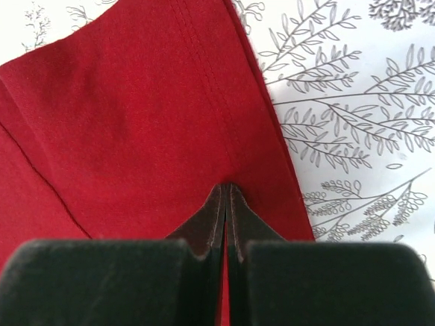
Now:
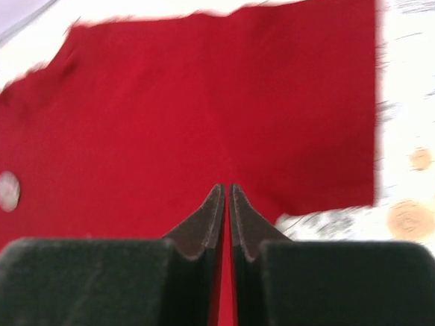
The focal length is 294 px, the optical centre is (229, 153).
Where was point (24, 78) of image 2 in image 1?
out of view
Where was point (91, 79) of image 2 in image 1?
out of view
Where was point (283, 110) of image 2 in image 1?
hidden
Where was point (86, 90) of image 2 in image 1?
out of view
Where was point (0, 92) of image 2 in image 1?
out of view
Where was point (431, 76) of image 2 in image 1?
out of view
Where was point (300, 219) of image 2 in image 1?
out of view
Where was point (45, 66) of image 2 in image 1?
out of view
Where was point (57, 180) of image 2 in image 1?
out of view
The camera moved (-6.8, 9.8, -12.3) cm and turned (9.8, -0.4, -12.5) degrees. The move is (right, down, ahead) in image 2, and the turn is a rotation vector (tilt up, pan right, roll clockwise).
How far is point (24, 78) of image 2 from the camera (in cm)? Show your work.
Match in image 1: out of view, so can't triangulate
Depth: about 39.0 cm
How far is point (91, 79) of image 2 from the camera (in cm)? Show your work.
Match in image 1: out of view, so can't triangulate
Depth: about 34.6 cm
